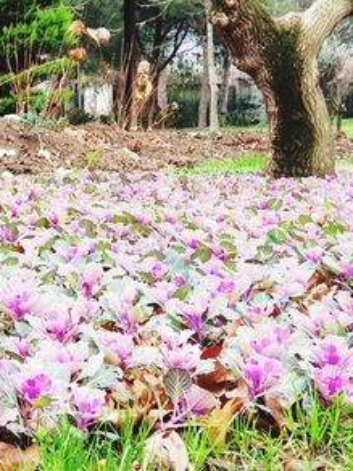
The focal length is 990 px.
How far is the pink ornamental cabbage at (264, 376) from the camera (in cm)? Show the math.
Edges: (244, 380), (282, 366)
True span ~ 6.3 cm
Apparent span = sqrt((282 - 244)**2 + (380 - 366)**2) = 40 px
Distance from the camera = focal length * true span / apparent span = 990 * 6.3 / 40 = 155.9 cm
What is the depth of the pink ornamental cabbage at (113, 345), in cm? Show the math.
Edges: (93, 340), (133, 340)
True span ~ 6.5 cm
Apparent span = 133 - 93 = 40 px
Distance from the camera = focal length * true span / apparent span = 990 * 6.5 / 40 = 160.9 cm
